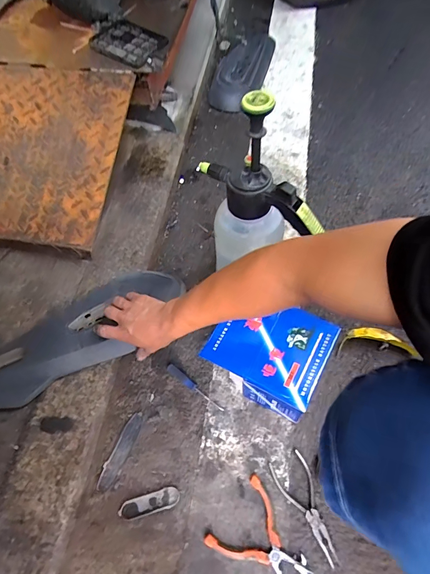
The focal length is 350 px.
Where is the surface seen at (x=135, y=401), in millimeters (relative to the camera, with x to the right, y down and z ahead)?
(-145, 207, 644)

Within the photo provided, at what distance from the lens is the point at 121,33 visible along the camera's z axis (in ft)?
2.783

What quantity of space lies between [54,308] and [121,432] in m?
0.263

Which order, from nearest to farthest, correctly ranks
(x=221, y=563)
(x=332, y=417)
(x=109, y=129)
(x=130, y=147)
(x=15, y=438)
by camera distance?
(x=332, y=417) < (x=221, y=563) < (x=15, y=438) < (x=109, y=129) < (x=130, y=147)

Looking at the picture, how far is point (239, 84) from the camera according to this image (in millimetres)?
1030

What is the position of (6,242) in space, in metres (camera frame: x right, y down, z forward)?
(-0.433, -0.091, 0.736)

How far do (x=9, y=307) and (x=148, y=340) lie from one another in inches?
12.48

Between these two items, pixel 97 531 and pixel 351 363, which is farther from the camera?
pixel 351 363

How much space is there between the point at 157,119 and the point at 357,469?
90.8cm

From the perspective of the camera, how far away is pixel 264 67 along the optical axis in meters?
1.065

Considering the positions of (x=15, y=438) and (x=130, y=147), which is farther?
(x=130, y=147)

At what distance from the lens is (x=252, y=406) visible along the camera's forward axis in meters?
0.624

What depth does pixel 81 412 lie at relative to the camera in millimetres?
589

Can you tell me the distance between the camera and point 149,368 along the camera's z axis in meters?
0.671

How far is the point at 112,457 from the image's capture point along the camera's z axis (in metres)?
0.593

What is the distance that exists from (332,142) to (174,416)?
0.739 m

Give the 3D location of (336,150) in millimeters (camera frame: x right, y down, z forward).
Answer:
(301, -338, 878)

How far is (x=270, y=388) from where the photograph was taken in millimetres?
555

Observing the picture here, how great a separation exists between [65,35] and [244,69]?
0.480 meters

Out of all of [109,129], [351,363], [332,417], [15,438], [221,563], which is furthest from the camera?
[109,129]

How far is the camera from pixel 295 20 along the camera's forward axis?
124.2 cm

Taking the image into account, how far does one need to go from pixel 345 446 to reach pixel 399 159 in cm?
86.3

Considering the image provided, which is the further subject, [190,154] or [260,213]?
[190,154]
